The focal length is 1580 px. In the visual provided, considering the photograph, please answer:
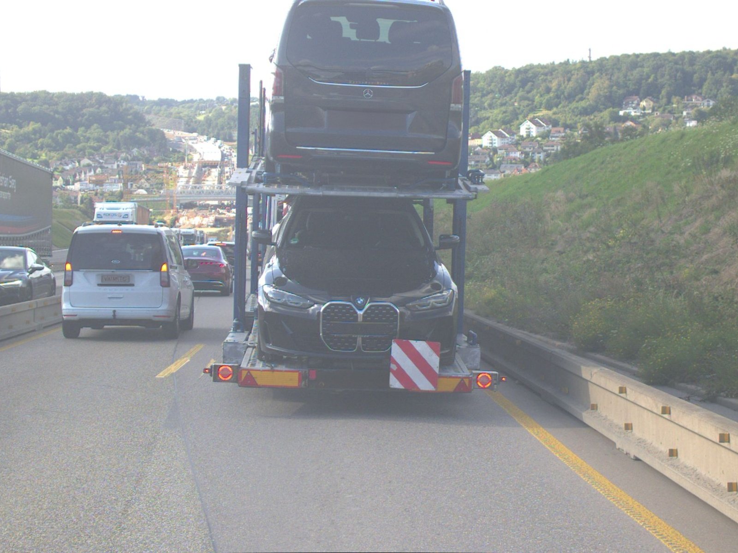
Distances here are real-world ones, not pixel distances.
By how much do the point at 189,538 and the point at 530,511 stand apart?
2142 mm

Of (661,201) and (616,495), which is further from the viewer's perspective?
(661,201)

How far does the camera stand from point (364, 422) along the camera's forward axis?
547 inches

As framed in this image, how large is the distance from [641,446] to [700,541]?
10.1 feet

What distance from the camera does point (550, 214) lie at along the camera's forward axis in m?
62.6

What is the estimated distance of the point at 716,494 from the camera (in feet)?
30.6

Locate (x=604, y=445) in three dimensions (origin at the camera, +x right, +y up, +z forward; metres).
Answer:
(1.87, -1.34, 12.61)

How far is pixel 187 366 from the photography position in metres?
19.7

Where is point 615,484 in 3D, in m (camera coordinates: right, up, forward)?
(1.62, -1.36, 10.40)

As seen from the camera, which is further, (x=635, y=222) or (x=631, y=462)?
(x=635, y=222)

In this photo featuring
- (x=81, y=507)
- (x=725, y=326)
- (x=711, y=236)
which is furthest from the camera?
(x=711, y=236)

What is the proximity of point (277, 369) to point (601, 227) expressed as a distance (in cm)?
4030

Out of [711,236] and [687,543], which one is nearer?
[687,543]

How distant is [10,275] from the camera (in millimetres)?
31384

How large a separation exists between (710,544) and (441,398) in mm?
5387

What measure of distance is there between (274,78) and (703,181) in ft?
121

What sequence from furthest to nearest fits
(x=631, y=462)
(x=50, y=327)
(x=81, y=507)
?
(x=50, y=327), (x=631, y=462), (x=81, y=507)

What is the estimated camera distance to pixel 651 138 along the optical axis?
6927 cm

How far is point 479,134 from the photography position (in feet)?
46.8

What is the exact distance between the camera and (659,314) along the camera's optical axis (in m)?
21.6

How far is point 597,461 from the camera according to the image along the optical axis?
11525mm

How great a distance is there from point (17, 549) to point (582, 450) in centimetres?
549

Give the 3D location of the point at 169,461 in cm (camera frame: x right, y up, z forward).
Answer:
(-143, -132, 1129)
